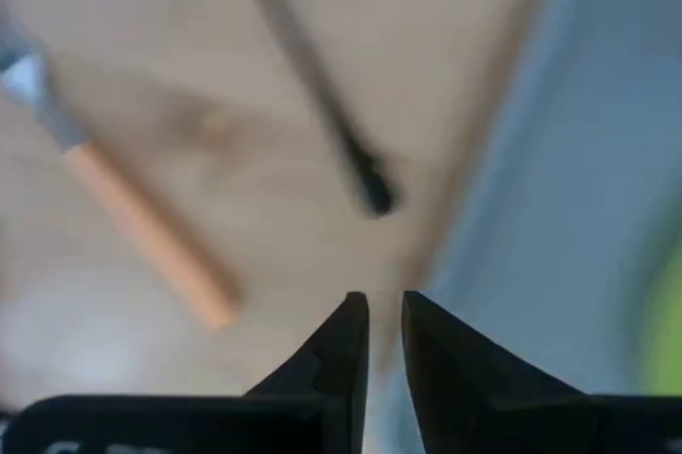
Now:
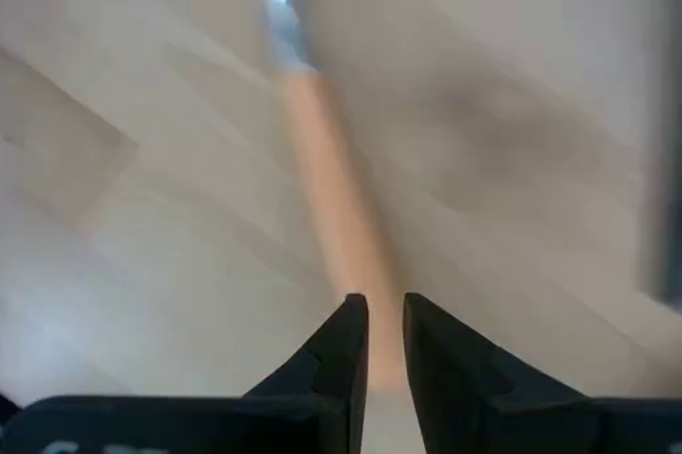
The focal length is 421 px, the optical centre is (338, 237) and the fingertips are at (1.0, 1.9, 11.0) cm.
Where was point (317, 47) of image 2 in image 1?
[80, 114]
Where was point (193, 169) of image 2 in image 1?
[45, 222]
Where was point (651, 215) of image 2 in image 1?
[339, 161]
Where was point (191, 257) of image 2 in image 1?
[72, 280]
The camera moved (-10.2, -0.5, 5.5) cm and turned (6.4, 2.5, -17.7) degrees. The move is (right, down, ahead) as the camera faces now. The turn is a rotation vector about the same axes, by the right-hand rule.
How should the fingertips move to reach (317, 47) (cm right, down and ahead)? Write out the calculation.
Same point in image 1: (80, 114)
Lens distortion: small
Corrected for the turn = (80, 114) rotated by (-6.4, -2.5, 17.7) degrees = (107, 87)
Parallax in x = 107 - 317 = -210 px
Pixels from centre = 107 - 338 = -231 px
Depth = (focal length * move right - pixels from centre * move ahead) / parallax = (421 * (-10.2) - (-231) * 5.5) / (-210) = (-4294.2 - (-1270.5)) / (-210) = -3023.7 / (-210) = 14.4 cm
Right of the camera = (x - centre x) * depth / focal length = (317 - 338) * 14.4 / 421 = -0.7 cm
Down from the camera = (y - centre y) * depth / focal length = (47 - 237) * 14.4 / 421 = -6.5 cm
From the fingertips = (right, down, depth) - fingertips = (-0.7, -6.5, 14.4) - (1.0, 1.9, 11.0) = (-1.7, -8.4, 3.4) cm
Between the fingers? no
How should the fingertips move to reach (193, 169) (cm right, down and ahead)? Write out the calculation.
Same point in image 1: (45, 222)
Lens distortion: small
Corrected for the turn = (45, 222) rotated by (-6.4, -2.5, 17.7) degrees = (32, 175)
Parallax in x = 32 - 193 = -161 px
Pixels from centre = 32 - 338 = -306 px
Depth = (focal length * move right - pixels from centre * move ahead) / parallax = (421 * (-10.2) - (-306) * 5.5) / (-161) = (-4294.2 - (-1683)) / (-161) = -2611.2 / (-161) = 16.2 cm
Right of the camera = (x - centre x) * depth / focal length = (193 - 338) * 16.2 / 421 = -5.6 cm
Down from the camera = (y - centre y) * depth / focal length = (169 - 237) * 16.2 / 421 = -2.6 cm
From the fingertips = (right, down, depth) - fingertips = (-5.6, -2.6, 16.2) - (1.0, 1.9, 11.0) = (-6.6, -4.5, 5.2) cm
Between the fingers? no
